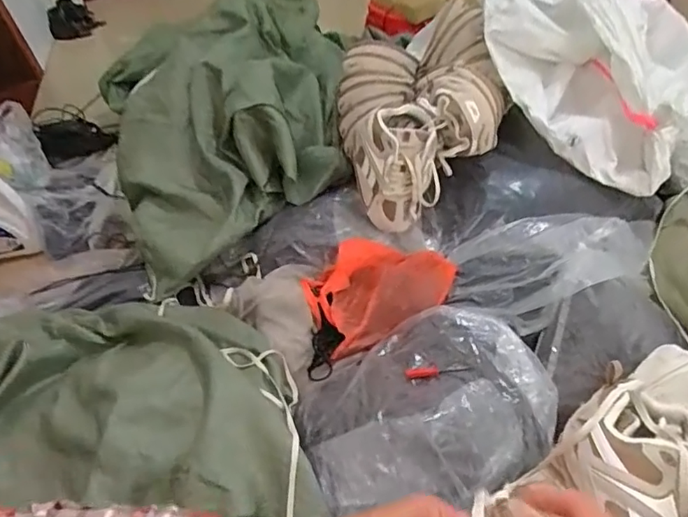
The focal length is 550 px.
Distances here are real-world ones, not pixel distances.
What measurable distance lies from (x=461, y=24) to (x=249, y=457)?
95.9 cm

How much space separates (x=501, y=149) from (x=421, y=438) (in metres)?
0.626

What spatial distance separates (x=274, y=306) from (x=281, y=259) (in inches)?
4.10

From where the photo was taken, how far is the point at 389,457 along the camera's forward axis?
26.40 inches

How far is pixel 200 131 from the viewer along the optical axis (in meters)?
1.168

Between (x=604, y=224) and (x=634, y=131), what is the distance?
0.634ft

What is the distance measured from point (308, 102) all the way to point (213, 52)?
0.263 m

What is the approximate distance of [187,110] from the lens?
46.48 inches

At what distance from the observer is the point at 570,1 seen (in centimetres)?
113.9

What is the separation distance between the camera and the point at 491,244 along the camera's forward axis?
1015 mm

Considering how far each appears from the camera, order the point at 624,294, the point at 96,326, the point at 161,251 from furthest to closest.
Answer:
the point at 161,251 → the point at 96,326 → the point at 624,294

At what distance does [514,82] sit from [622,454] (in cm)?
81.4

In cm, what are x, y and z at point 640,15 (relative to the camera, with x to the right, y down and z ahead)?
(55.2, -44.7, 104.0)

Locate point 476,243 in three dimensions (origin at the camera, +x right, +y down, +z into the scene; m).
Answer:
(0.249, -0.026, 1.020)

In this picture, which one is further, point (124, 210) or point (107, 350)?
point (124, 210)

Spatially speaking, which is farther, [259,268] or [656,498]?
[259,268]

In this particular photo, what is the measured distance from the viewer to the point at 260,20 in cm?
130.9

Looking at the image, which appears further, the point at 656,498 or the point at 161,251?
the point at 161,251

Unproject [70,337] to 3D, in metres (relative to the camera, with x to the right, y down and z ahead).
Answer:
(-0.467, 0.137, 0.943)

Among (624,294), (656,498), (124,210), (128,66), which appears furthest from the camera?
(128,66)

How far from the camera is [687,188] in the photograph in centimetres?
105.2

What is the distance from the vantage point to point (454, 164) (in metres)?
1.089

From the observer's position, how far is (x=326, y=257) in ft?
3.269
